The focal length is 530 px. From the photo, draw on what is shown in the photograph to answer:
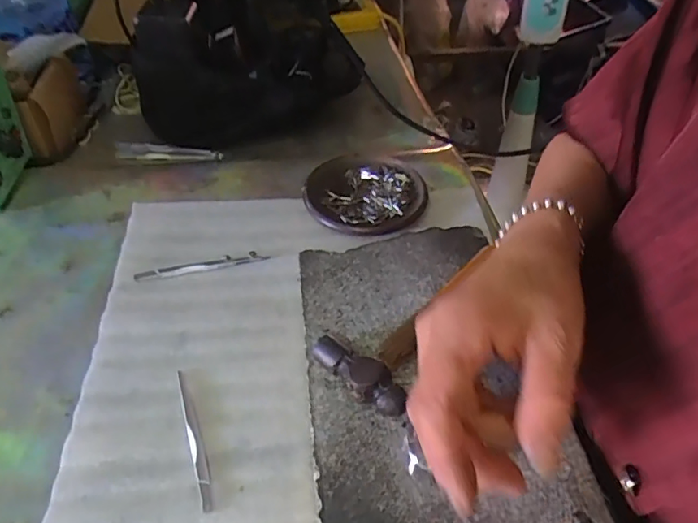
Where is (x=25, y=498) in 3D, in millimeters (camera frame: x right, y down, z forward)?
(-195, 143, 335)

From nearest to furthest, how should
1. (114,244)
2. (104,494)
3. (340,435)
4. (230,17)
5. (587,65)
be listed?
(340,435) → (104,494) → (114,244) → (230,17) → (587,65)

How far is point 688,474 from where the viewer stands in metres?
0.23

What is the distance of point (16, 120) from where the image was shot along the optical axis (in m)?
0.54

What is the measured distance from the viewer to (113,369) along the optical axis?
39.4 centimetres

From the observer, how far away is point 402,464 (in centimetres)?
28.7

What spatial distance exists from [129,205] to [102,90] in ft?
1.05

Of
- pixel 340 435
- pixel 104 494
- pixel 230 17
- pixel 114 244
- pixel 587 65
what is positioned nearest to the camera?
pixel 340 435

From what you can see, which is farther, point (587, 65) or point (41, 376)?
point (587, 65)

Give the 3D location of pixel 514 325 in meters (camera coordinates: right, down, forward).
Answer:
(0.071, 0.027, 0.224)

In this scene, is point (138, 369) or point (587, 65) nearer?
point (138, 369)

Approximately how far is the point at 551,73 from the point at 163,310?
137.9 cm

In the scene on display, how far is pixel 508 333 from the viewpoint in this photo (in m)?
0.22

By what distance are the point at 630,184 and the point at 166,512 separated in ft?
1.12

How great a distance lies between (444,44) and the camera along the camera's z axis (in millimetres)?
1564

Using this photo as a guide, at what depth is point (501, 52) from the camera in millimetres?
1652

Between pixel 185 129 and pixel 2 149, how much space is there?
7.57 inches

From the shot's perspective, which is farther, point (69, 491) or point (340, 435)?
point (69, 491)

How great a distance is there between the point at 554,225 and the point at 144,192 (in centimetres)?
39.2

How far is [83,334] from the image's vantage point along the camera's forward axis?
16.39 inches

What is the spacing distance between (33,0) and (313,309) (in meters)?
0.60

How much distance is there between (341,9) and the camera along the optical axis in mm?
773

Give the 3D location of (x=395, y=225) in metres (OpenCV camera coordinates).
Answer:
(0.042, -0.032, 0.478)
